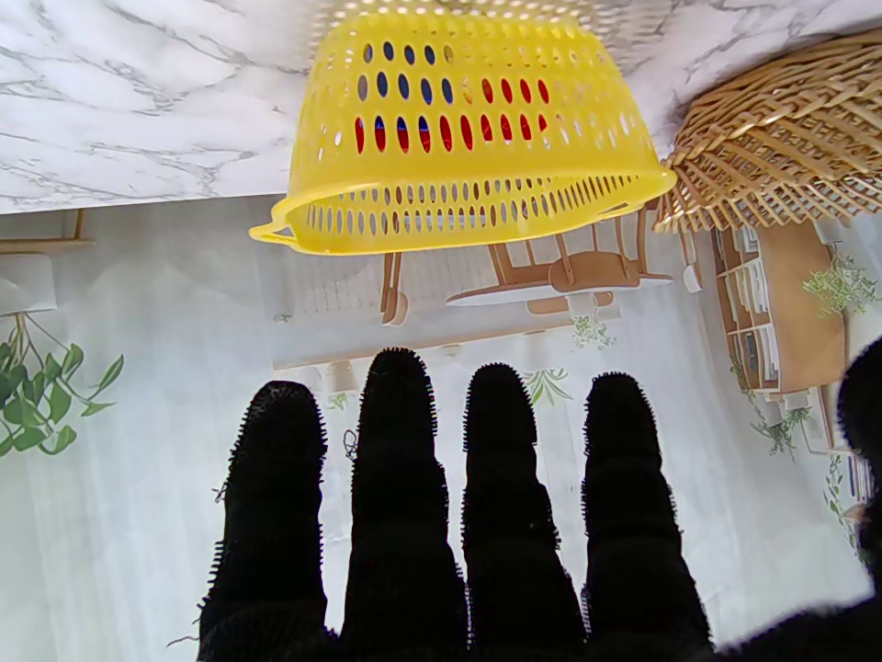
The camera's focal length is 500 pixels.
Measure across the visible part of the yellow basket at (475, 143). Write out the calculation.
Actual size ≈ 12.9 cm
Edge pixels: (296, 139), (639, 115)
Size in pixels = √((639 - 296)² + (139 - 115)²) = 344 px
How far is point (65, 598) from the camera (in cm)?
52.0
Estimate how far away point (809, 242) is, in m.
1.04
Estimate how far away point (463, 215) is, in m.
0.32
